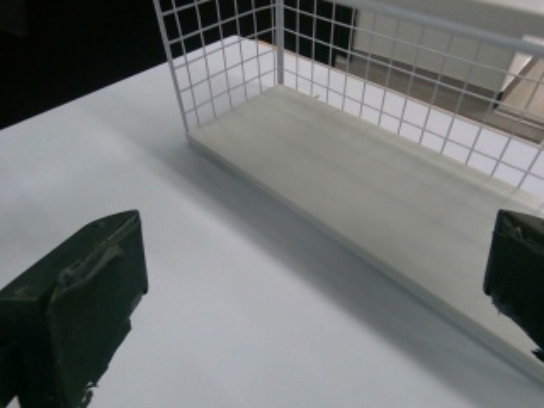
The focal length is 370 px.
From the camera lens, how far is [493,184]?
1.098 feet

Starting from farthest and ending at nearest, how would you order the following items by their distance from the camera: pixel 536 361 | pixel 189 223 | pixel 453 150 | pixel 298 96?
pixel 298 96
pixel 453 150
pixel 189 223
pixel 536 361

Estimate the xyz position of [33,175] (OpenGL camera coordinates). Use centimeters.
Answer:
(-25.6, 3.0, -40.0)

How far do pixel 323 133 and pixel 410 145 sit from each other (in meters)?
0.092

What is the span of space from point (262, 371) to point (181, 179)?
0.213m

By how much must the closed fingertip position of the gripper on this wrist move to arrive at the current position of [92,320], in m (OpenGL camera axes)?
(-0.044, -0.012, 0.046)

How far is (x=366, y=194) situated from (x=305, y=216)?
60 millimetres

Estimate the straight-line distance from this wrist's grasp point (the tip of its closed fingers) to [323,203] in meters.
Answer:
0.220

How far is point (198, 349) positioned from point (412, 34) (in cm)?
175.1

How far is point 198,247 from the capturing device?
322 millimetres

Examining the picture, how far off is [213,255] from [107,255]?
9.68 inches

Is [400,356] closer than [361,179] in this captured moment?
Yes

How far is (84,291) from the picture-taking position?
64 mm

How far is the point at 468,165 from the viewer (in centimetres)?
35.5

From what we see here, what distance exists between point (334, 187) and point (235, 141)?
0.124 metres

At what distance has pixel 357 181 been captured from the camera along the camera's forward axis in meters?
0.347

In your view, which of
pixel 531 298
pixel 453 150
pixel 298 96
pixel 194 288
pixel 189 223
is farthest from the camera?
pixel 298 96

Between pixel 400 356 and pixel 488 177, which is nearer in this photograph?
pixel 400 356

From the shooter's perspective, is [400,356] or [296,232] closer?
[400,356]

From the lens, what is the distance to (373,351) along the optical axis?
249 millimetres

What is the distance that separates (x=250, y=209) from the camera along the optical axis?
0.348 m

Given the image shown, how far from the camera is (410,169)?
0.355 meters

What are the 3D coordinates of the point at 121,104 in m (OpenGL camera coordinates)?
(-0.199, 0.132, -0.493)

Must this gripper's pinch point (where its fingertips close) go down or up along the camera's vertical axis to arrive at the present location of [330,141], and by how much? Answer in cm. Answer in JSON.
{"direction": "up", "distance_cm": 7.4}

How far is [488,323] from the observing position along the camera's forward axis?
0.242 meters

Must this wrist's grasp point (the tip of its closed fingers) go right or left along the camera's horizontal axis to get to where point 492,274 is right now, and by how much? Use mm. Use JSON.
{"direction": "right", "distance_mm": 42}

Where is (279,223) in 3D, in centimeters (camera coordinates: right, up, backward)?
(0.7, -1.8, -33.4)
